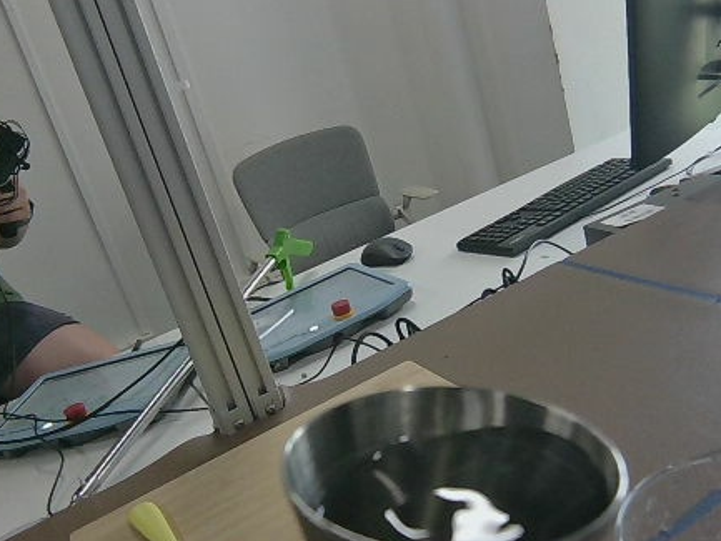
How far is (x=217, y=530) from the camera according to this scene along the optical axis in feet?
1.837

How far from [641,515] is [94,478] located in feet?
2.676

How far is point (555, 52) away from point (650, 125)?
1476 millimetres

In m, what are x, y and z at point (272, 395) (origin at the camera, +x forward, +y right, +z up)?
(0.727, -0.083, -0.118)

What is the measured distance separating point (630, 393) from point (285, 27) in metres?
2.376

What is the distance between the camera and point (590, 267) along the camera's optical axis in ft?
2.817

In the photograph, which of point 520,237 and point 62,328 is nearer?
point 520,237

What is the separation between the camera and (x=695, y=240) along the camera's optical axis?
33.11 inches

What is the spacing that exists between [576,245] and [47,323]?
3.271ft

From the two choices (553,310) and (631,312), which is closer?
(631,312)

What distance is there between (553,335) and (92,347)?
101.6 centimetres

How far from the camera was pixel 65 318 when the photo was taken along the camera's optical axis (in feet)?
5.050

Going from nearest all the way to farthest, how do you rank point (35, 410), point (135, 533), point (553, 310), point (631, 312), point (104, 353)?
point (135, 533)
point (631, 312)
point (553, 310)
point (35, 410)
point (104, 353)

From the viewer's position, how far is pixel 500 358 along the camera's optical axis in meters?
0.718

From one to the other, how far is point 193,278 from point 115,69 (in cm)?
18.3

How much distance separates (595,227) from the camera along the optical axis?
1.079 metres

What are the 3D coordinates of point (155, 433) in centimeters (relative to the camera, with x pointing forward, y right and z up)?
(98.2, -26.0, -20.7)

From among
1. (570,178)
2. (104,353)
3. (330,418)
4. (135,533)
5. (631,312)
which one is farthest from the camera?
(570,178)

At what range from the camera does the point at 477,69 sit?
2.687 meters

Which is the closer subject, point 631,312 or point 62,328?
point 631,312

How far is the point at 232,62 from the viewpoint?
2.661 metres

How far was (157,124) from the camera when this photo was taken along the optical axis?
647 mm

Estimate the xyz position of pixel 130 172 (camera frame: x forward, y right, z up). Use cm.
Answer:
(64.8, -19.0, 8.1)
